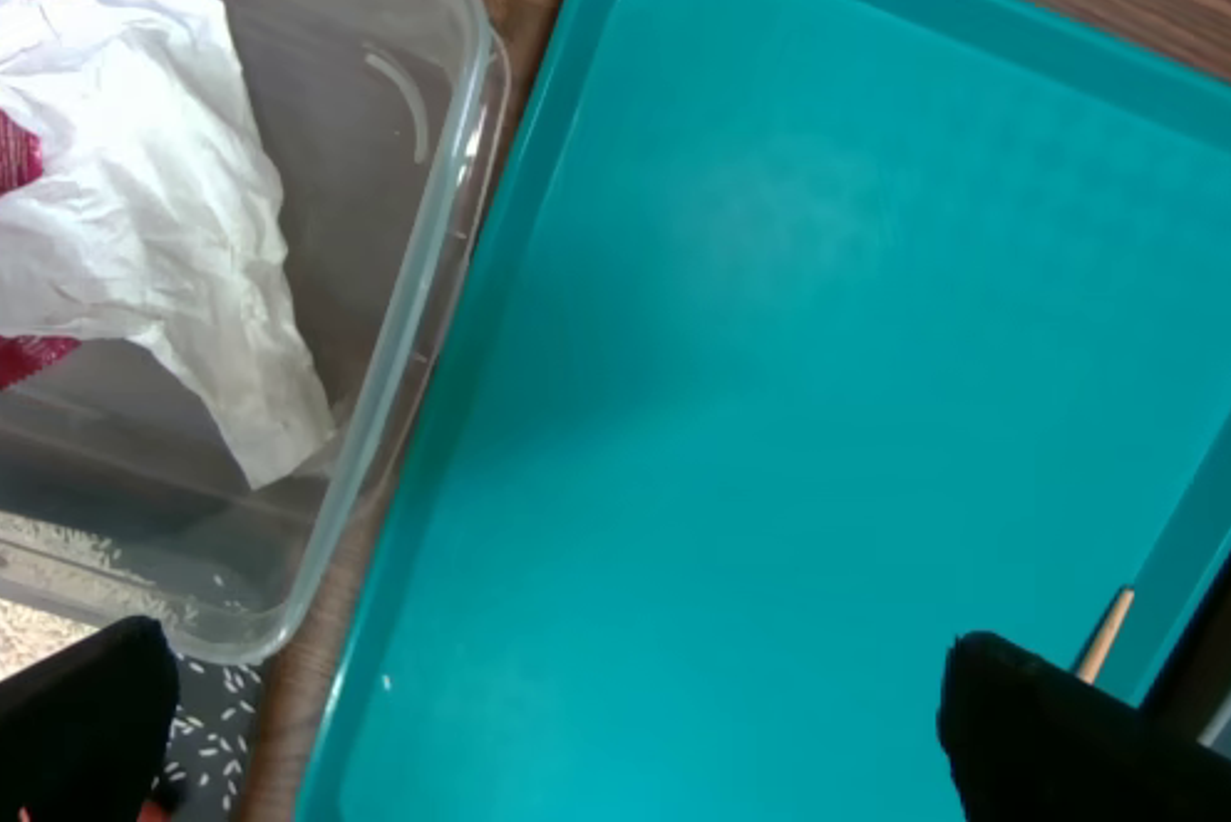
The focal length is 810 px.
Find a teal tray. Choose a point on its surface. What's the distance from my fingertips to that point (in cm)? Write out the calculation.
Where the fingertips would meet: pixel (552, 662), depth ≈ 9.5 cm
Teal tray: pixel (892, 358), depth ≈ 30.0 cm
Forward = object depth - fingertip depth = 30.0 - 9.5 = 20.5 cm
Right of the fingertips ≈ 12.4 cm
Down from the fingertips ≈ -4.0 cm
Straight-line distance = sqrt(forward^2 + right^2 + down^2) = sqrt(20.5^2 + 12.4^2 + (-4.0)^2) = 24.3 cm
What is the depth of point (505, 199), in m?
0.278
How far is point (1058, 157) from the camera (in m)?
0.285
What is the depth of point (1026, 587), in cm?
32.0
